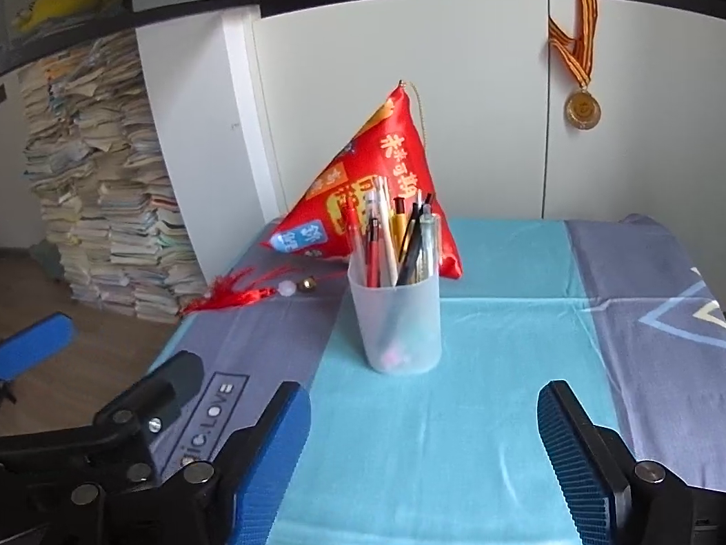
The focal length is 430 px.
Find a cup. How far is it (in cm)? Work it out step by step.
Location: (396, 320)
Edges: (358, 322), (440, 320)
Size in pixels = sqrt((440 - 358)^2 + (322 - 320)^2) = 82 px
Actual size: about 6.3 cm
Distance from the camera = focal length * actual size / size in pixels = 430 * 6.3 / 82 = 33.0 cm
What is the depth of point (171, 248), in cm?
102.4
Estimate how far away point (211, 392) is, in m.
0.335
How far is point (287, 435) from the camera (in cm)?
9.6
